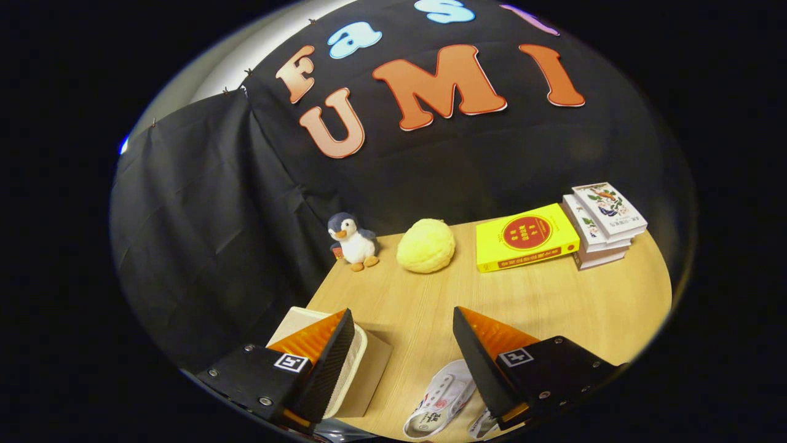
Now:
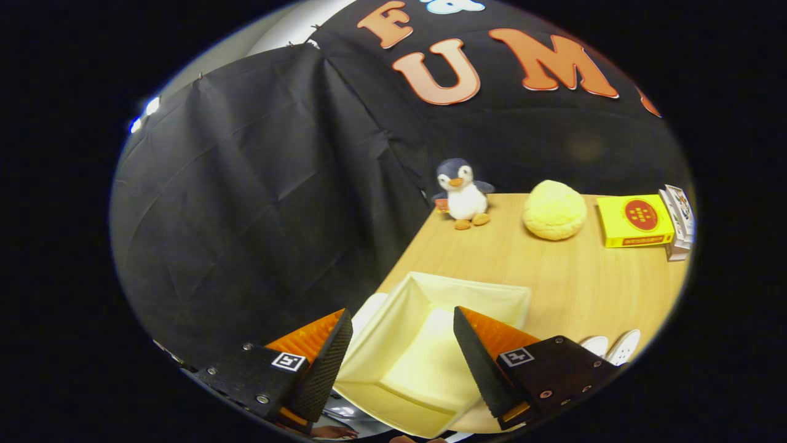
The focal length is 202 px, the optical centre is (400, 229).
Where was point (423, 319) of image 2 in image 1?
hidden
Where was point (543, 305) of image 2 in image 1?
[414, 332]
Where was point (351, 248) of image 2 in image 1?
[282, 292]
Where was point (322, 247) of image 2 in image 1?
[256, 293]
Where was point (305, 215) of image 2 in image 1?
[238, 266]
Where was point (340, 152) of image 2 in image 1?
[262, 208]
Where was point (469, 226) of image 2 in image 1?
[362, 268]
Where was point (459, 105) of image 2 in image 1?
[352, 157]
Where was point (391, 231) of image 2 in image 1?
[316, 276]
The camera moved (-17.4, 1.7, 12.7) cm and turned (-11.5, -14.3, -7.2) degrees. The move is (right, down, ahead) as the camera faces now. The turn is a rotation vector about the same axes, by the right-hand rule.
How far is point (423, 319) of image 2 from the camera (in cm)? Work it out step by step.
Same point in image 1: hidden, so can't triangulate
Depth by eye ≈ 37.1 cm
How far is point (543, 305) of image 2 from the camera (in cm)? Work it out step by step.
Same point in image 1: (414, 332)
Lens distortion: too large to triangulate
Depth by eye ≈ 29.7 cm
